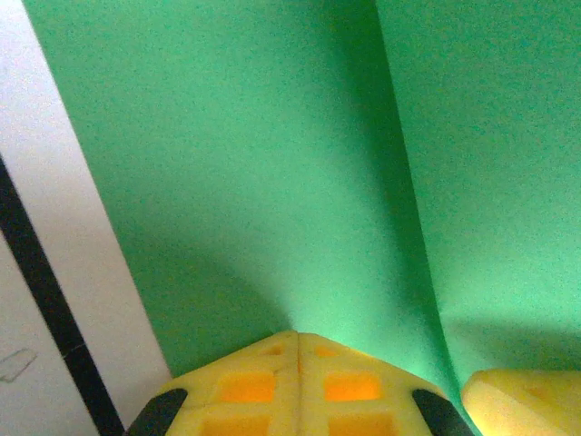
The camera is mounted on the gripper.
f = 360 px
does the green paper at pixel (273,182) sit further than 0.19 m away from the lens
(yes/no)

No

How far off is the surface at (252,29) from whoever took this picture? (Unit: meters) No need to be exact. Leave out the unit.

0.07

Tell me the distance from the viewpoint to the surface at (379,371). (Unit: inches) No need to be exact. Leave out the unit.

3

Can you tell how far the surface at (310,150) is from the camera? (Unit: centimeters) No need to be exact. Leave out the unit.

9

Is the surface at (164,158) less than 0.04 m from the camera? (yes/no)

No

